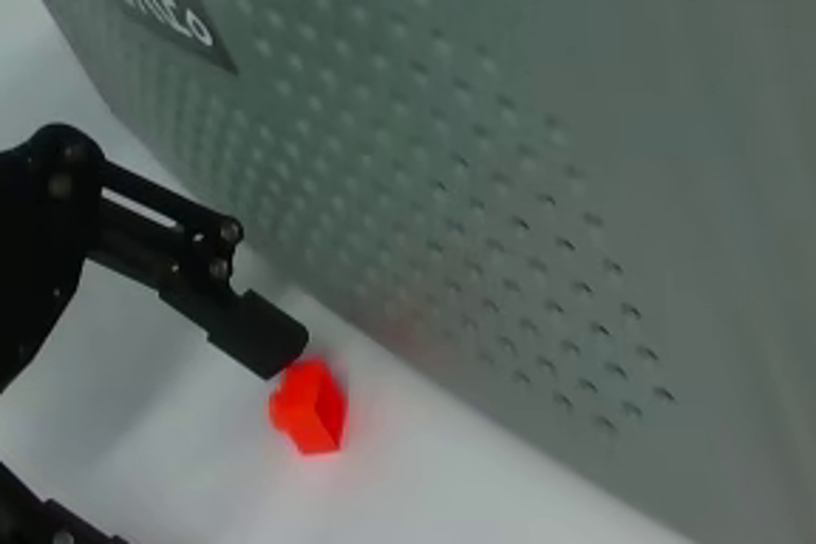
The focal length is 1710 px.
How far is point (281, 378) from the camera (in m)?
0.410
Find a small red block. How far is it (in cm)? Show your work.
Location: (310, 406)
Endpoints: (308, 361), (308, 454)
Size in the image = 454 - 361 = 93 px
Real size: about 2.1 cm
Distance from the camera = focal length * real size / size in the image = 1710 * 2.1 / 93 = 38.6 cm
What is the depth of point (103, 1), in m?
0.404
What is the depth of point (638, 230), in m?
0.249
